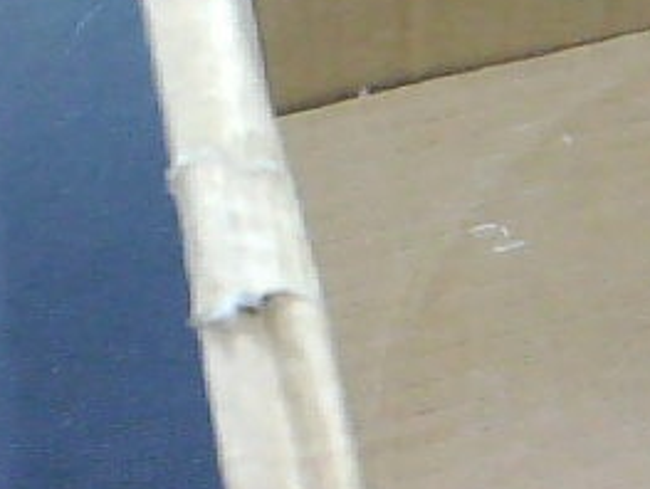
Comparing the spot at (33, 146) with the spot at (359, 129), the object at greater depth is the spot at (33, 146).
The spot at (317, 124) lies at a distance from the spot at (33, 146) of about 24 centimeters.
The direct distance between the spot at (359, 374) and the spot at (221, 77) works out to 21 centimeters.
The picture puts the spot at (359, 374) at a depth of 32 centimeters.
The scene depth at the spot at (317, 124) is 36 centimeters.
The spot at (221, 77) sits 11 centimeters from the camera.
